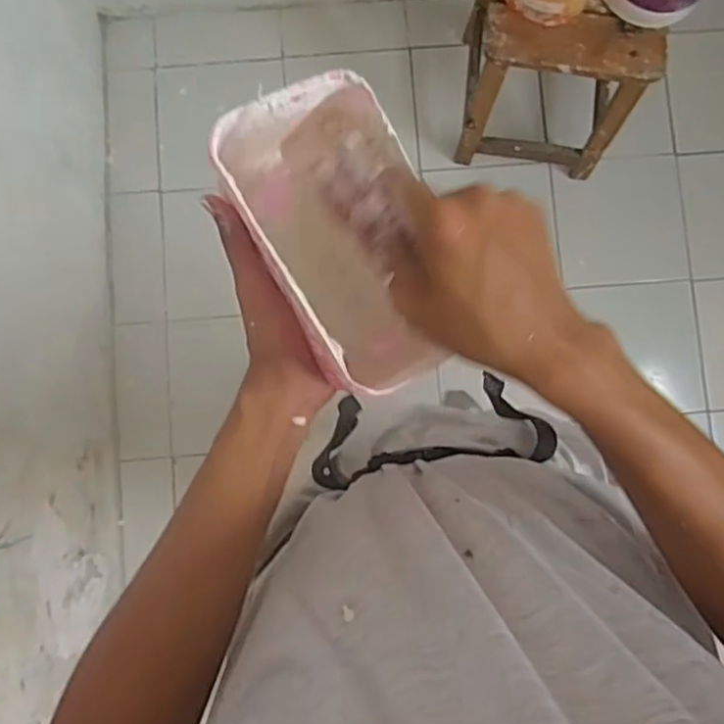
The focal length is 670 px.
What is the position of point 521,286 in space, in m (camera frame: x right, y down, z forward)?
(0.081, -0.038, 0.332)

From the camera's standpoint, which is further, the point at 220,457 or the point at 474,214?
the point at 220,457

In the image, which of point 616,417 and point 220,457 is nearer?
point 616,417

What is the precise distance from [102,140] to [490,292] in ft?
4.753

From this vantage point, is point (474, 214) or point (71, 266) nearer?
point (474, 214)

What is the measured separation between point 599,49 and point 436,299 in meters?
0.896

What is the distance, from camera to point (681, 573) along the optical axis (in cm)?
37.6

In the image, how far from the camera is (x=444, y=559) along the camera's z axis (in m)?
0.345

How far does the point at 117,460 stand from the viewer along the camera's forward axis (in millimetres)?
1509

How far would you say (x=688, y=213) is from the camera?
1.581 meters

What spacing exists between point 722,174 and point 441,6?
0.788 meters

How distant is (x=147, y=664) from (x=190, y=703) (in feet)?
0.120

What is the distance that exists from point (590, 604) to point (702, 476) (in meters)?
0.092

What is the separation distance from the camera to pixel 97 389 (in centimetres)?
145.3

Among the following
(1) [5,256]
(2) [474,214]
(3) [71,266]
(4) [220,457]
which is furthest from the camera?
(3) [71,266]

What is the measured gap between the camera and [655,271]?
165.1 cm

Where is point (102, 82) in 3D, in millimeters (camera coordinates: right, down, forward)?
(-591, -644, 1539)

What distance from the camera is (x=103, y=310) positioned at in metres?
1.497

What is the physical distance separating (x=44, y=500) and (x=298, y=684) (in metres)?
1.031

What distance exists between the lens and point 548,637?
30.0cm

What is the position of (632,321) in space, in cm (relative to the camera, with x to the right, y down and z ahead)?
(80.0, -12.2, 193.4)

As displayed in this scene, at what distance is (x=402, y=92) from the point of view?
58.58 inches

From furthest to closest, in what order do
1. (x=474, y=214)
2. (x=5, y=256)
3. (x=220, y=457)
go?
(x=5, y=256) > (x=220, y=457) > (x=474, y=214)
